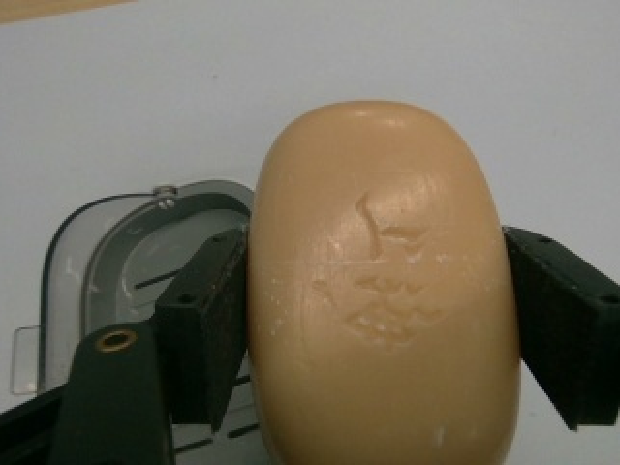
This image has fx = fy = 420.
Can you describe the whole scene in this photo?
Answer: Two dark gripper jaws hold a rounded tan bar of soap with characters stamped into its face. Behind it, a grey slotted dish with a clear lid sits on a white surface. A bit of wood-coloured surface shows in the top left corner.
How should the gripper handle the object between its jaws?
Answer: Firmly but gently, so it doesn't slip
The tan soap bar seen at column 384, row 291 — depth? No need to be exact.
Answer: I'd estimate 0.08 m.
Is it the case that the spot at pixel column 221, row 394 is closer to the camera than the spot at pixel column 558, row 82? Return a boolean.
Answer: True
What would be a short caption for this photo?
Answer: Gripper holding a tan bar of soap
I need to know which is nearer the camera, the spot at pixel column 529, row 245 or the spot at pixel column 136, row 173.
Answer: the spot at pixel column 529, row 245
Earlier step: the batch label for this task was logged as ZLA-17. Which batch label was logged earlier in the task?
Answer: ZLA-17
